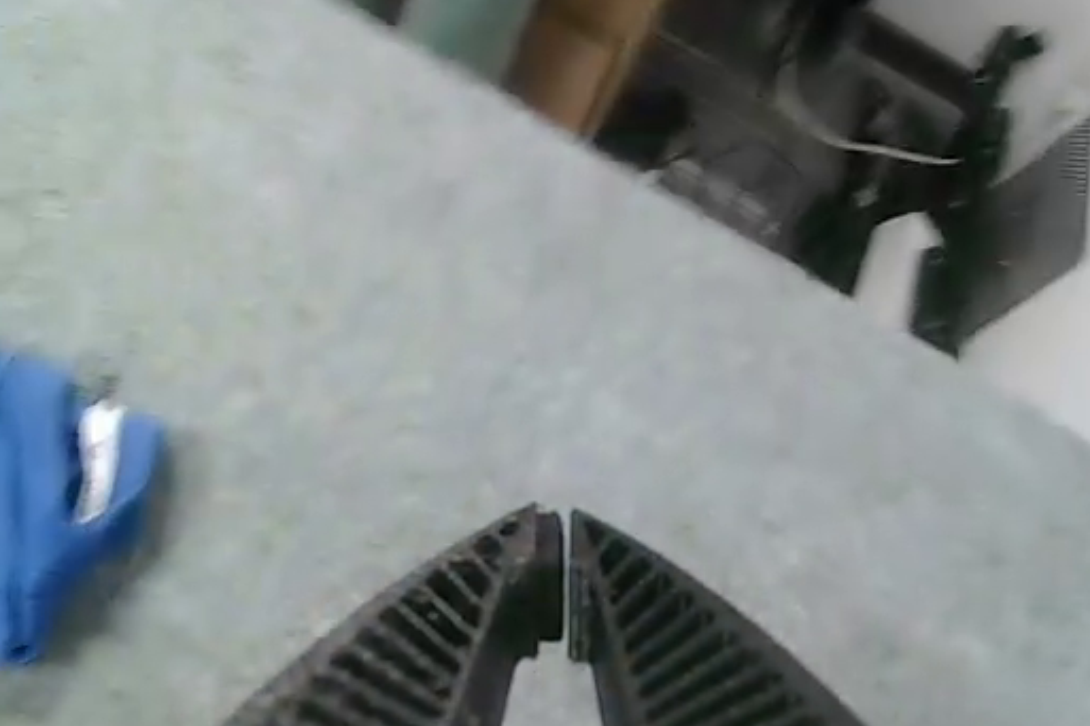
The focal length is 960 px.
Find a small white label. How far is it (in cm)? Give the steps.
Position in the image: (98, 425)
Opposite edges: (88, 520), (104, 400)
Apparent size = sqrt((104 - 88)**2 + (520 - 400)**2) = 121 px
Real size ~ 4.6 cm
Distance = focal length * real size / apparent size = 960 * 4.6 / 121 = 36.5 cm
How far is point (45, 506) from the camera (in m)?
0.336
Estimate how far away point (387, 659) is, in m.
0.100
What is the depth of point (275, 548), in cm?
35.9
